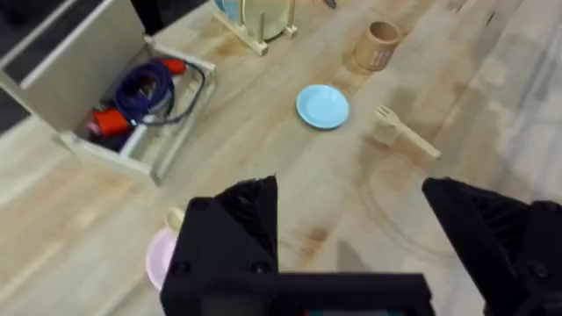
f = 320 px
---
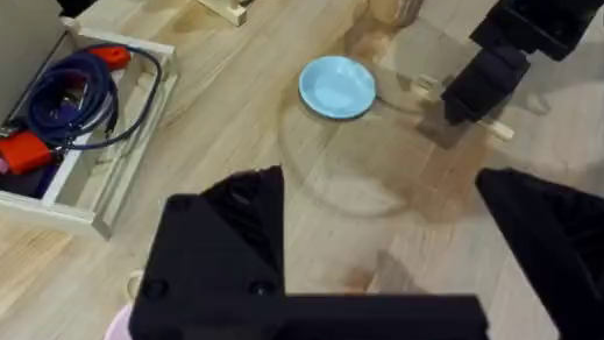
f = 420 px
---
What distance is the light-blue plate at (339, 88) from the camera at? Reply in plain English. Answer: Approximately 44.1 cm.
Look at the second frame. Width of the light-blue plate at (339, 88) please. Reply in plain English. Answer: About 8.0 cm across.
